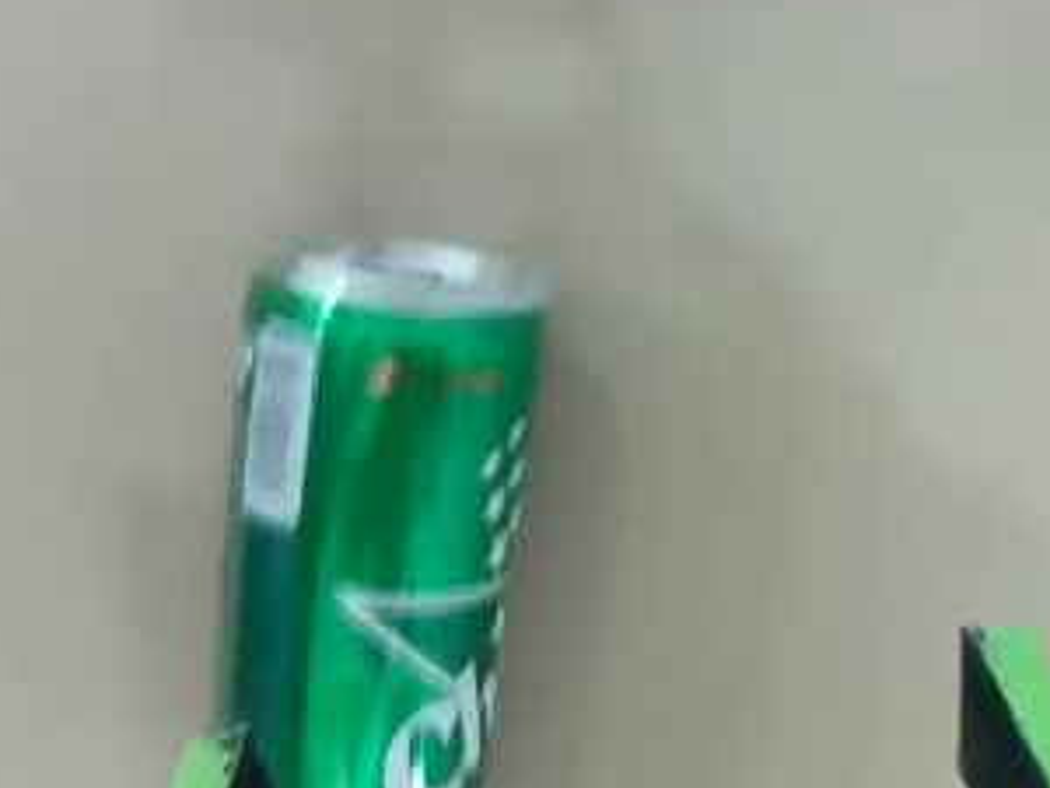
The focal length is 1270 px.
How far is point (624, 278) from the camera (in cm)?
24.0
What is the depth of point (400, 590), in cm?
19.7
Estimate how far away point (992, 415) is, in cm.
24.6
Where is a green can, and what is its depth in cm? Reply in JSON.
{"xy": [386, 351], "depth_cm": 19.0}
